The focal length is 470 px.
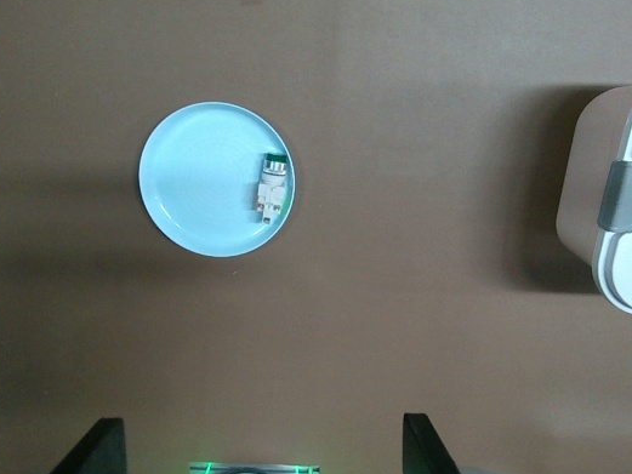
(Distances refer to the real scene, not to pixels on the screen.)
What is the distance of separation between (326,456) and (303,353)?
0.181 meters

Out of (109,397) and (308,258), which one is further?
(109,397)

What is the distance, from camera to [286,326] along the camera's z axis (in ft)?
2.074

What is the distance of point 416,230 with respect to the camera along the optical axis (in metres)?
0.598

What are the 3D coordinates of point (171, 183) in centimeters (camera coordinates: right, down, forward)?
(-17.5, -6.5, 56.5)

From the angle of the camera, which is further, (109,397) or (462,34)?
(109,397)

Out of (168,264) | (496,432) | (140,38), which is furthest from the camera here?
(496,432)

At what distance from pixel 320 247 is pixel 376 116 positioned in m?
0.173

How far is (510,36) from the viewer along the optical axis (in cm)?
53.5

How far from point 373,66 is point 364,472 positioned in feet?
1.893

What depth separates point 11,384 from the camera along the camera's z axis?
0.647 m

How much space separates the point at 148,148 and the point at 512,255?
0.470 meters

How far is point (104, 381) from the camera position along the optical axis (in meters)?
0.649

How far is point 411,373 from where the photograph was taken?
2.160 feet

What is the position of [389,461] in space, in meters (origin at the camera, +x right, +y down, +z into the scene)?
(0.111, 0.338, 0.702)

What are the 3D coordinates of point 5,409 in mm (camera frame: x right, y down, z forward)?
(-455, 252, 659)

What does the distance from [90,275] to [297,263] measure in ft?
0.895

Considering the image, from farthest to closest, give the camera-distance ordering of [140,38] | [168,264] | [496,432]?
[496,432], [168,264], [140,38]

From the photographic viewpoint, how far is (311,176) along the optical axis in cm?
57.4

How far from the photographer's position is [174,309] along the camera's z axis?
0.620 meters

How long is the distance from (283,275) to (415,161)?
218mm

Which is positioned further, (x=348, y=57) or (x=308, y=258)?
(x=308, y=258)

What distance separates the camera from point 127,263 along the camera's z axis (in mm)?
599
